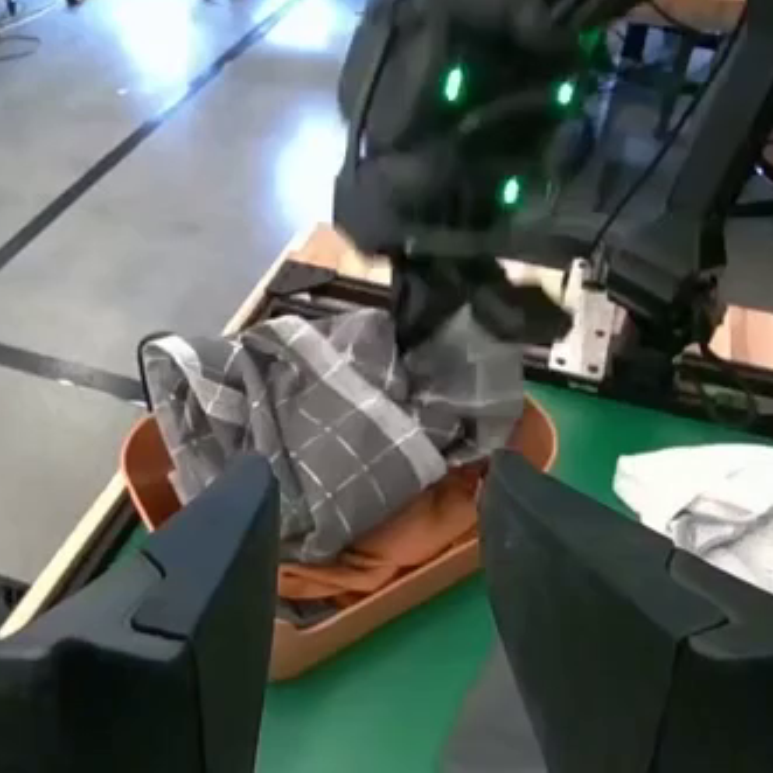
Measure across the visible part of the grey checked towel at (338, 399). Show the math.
Physical size ≈ 15.3 cm
Opposite edges: (325, 320), (361, 536)
Size in the image = √((361 − 325)² + (536 − 320)²) = 219 px
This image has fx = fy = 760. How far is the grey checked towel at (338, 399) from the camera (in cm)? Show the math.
Distance = focal length × physical size ÷ size in the image = 760 × 15.3 ÷ 219 = 53.1 cm
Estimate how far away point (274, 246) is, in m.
2.369
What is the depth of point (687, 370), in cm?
71.0
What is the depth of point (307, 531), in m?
0.472
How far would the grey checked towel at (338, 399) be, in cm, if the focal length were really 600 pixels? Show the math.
Distance = focal length × physical size ÷ size in the image = 600 × 15.3 ÷ 219 = 41.9 cm
